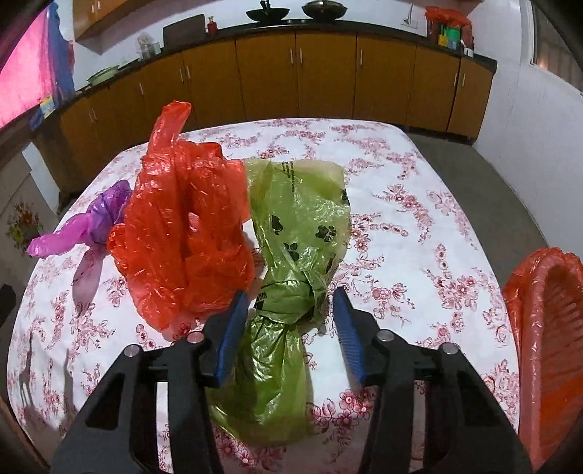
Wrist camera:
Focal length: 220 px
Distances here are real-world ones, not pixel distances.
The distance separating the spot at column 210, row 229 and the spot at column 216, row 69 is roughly 154.0 centimeters.
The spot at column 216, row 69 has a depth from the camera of 110.3 centimeters.
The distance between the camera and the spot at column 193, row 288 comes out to 11.3 centimeters.
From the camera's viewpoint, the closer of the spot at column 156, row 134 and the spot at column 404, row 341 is the spot at column 404, row 341.
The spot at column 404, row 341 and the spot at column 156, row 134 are 18.7 centimeters apart.
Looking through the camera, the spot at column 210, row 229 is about 11.5 centimeters away.
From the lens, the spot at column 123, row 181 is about 17.0 centimeters away.
